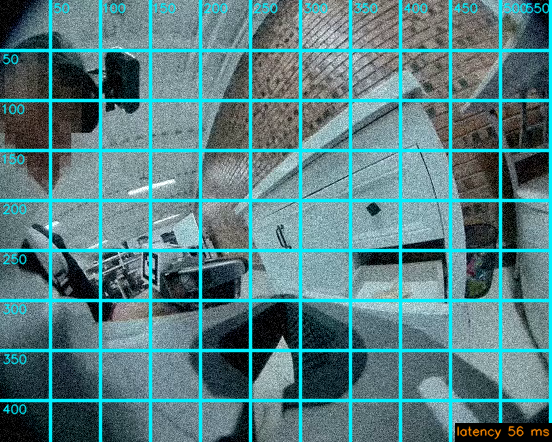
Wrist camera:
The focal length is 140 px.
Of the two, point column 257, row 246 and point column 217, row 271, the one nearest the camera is point column 217, row 271.
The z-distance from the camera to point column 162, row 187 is 10.8 feet.
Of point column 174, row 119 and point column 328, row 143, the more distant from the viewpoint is point column 174, row 119.
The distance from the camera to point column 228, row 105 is 5.0 feet.
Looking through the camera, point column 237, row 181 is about 6.2 feet away.
